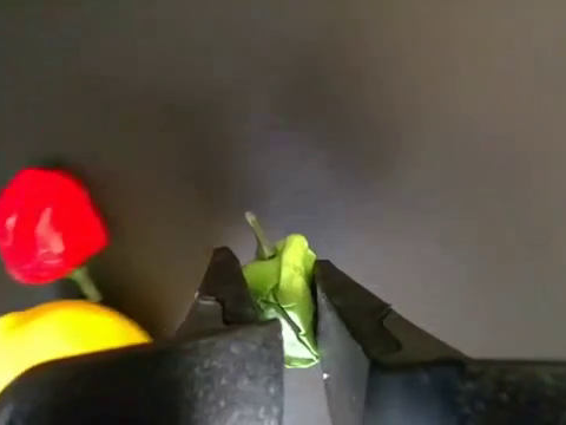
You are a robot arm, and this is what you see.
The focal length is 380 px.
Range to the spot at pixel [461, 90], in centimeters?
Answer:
Maybe 10.5 centimeters.
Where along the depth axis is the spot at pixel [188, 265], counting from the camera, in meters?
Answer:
The camera is 0.137 meters from the spot at pixel [188, 265].
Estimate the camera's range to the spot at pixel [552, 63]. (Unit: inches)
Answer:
Roughly 3.9 inches.
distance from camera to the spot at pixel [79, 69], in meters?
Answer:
Estimated at 0.118 meters.
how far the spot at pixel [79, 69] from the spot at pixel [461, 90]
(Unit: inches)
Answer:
About 4.5 inches apart.
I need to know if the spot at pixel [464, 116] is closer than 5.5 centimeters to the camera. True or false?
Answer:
False.
